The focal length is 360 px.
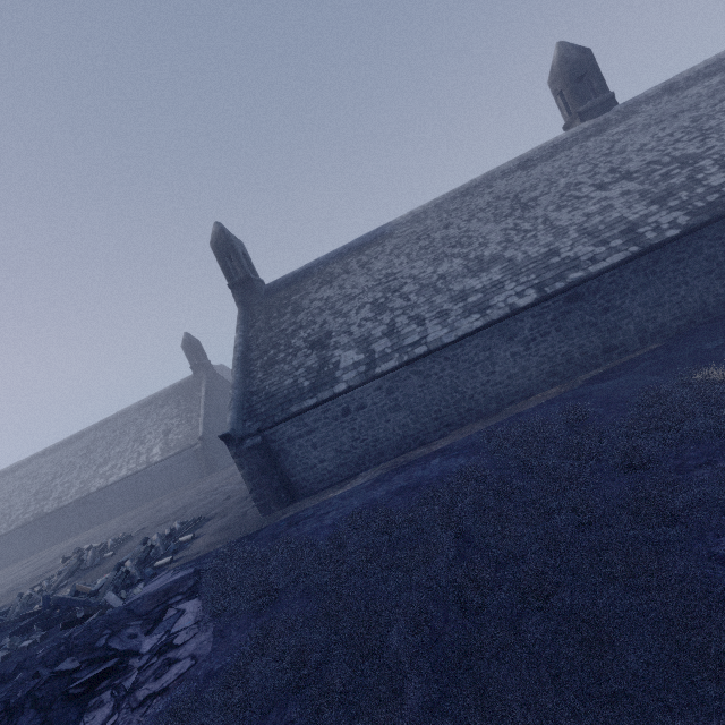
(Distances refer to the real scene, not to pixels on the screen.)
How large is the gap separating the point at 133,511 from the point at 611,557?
117 ft

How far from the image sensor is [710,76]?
16109mm

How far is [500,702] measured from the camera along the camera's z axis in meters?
3.14

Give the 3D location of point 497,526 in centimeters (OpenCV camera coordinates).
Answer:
(215, 260, 575)

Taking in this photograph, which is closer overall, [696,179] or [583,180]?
[696,179]

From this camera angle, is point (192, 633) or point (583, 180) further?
point (583, 180)

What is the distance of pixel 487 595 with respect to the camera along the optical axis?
4.58 m

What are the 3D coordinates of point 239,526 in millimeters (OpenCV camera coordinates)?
(-4429, 5899, 13062)

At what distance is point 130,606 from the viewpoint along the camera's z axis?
9281mm

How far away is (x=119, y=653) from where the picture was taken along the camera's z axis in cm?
734

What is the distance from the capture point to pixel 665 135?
1460cm

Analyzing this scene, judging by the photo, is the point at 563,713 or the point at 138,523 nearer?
the point at 563,713

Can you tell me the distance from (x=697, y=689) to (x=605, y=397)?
7906mm

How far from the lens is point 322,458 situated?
12852 mm

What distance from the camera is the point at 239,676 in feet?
16.8

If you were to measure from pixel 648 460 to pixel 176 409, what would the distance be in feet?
118

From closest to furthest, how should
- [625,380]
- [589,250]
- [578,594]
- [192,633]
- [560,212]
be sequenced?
[578,594] → [192,633] → [625,380] → [589,250] → [560,212]

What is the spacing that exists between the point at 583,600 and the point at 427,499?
391 cm

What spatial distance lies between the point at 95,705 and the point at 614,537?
8872mm

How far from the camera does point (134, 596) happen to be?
10367 mm

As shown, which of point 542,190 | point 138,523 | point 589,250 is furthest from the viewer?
point 138,523

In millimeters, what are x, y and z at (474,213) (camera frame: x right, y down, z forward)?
(4968, -6633, 16141)

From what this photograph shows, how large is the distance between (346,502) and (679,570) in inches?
319
